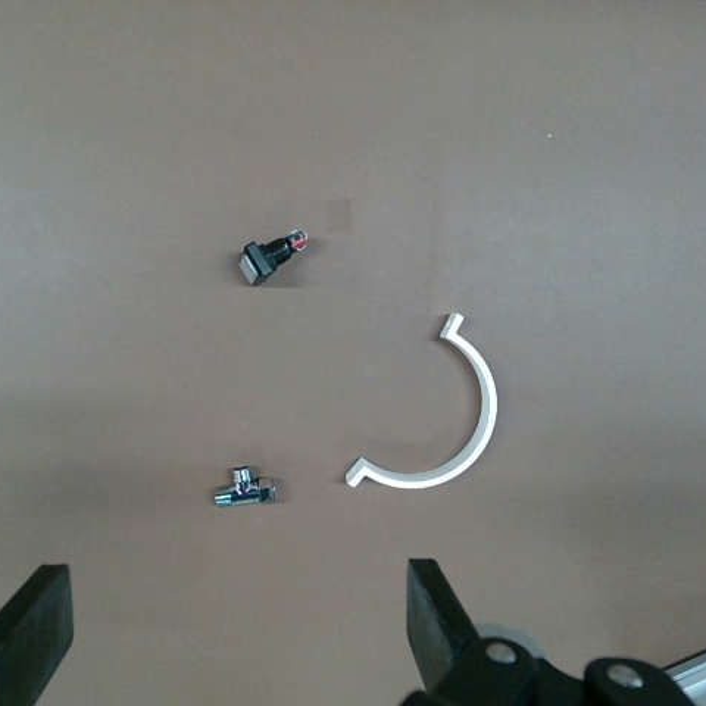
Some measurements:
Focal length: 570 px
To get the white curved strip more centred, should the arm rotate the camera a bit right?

yes

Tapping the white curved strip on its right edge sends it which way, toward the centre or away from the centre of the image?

toward the centre

